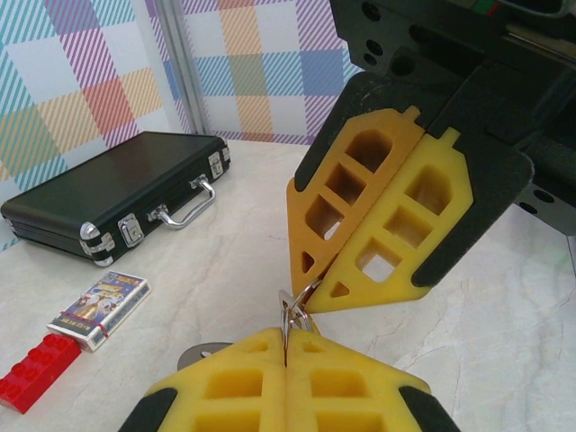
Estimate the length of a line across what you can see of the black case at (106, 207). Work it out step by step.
Physical size: about 31.6 cm
Endpoints: (38, 242), (227, 147)
Size in pixels = sqrt((227 - 38)^2 + (242 - 147)^2) = 212 px
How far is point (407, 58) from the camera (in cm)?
9.5
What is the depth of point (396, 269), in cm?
9.3
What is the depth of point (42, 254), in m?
0.498
